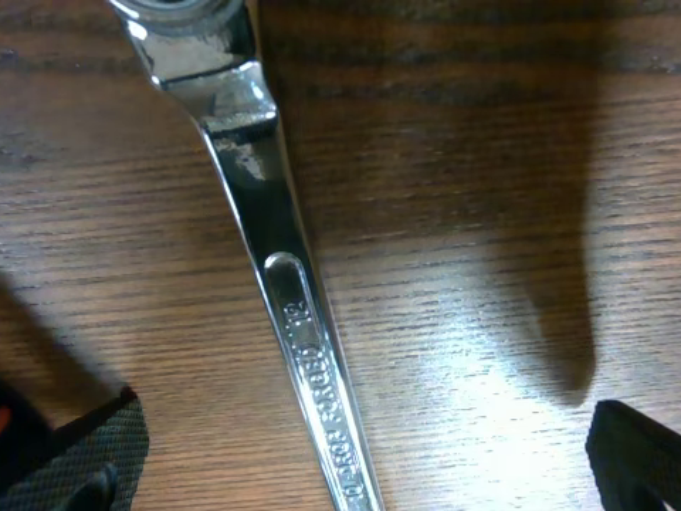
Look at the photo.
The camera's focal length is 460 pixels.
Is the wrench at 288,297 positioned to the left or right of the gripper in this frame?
Left
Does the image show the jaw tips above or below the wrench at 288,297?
Below
